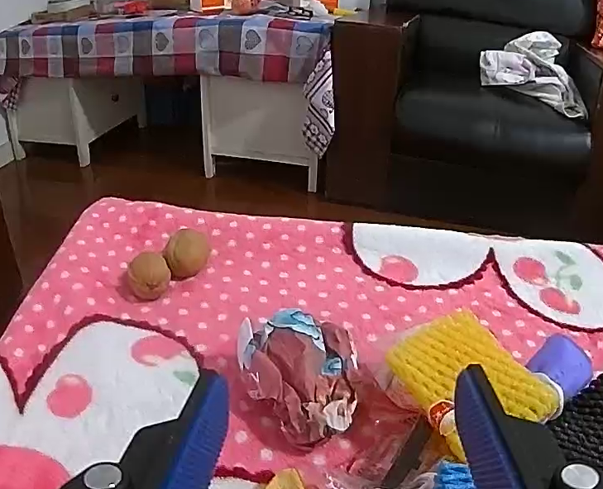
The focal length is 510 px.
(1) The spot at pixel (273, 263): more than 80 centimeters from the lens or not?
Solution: No.
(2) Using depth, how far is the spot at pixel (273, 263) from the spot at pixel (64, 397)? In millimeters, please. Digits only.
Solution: 191
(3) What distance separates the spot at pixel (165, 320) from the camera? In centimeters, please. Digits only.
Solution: 34.0
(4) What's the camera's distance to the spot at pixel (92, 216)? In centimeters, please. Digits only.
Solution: 42.6
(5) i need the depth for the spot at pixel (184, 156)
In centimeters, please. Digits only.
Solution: 182.0
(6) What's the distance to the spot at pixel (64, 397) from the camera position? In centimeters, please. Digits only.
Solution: 27.6
